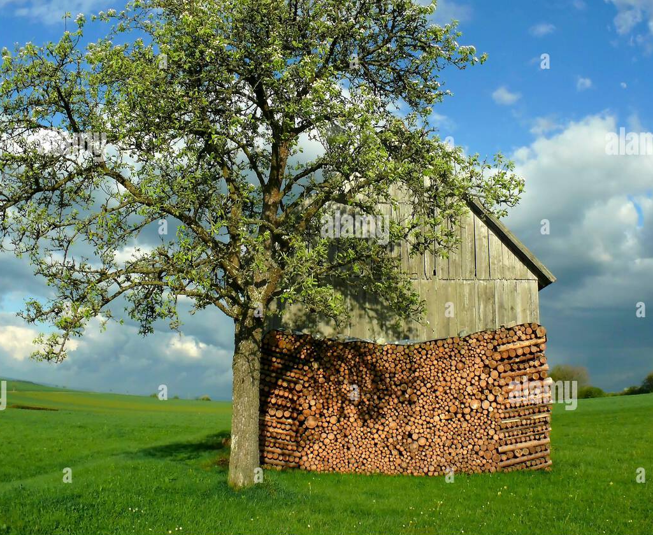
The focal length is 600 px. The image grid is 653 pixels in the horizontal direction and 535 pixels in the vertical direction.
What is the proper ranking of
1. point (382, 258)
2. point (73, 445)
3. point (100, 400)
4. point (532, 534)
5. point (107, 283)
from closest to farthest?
point (532, 534) < point (107, 283) < point (382, 258) < point (73, 445) < point (100, 400)

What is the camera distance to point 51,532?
11.7m

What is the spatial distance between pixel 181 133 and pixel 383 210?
7.28 meters

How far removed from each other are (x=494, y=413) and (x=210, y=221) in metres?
10.5

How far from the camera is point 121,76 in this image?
15255mm

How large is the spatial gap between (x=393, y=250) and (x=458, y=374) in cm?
441

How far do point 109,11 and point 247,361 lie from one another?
9937mm

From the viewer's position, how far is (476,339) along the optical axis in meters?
18.9

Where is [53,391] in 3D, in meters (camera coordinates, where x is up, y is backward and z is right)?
(-11.22, -55.87, -24.72)

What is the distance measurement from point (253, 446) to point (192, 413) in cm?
3276

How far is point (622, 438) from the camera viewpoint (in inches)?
1000

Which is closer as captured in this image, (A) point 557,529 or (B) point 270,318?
(A) point 557,529

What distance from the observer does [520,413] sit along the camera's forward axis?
18514 millimetres

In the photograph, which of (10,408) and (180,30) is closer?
(180,30)

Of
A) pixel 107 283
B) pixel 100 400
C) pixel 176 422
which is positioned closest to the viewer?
pixel 107 283

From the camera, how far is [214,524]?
489 inches

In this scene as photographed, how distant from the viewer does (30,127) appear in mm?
15450

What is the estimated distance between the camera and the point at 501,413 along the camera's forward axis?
18.4 meters

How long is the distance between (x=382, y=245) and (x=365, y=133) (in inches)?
151

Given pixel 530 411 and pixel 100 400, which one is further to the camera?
pixel 100 400

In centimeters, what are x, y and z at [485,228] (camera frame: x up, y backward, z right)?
(129, -1949, 522)

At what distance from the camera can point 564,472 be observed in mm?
18092

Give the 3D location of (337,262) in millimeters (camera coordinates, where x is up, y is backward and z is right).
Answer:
(133, -16535, 324)
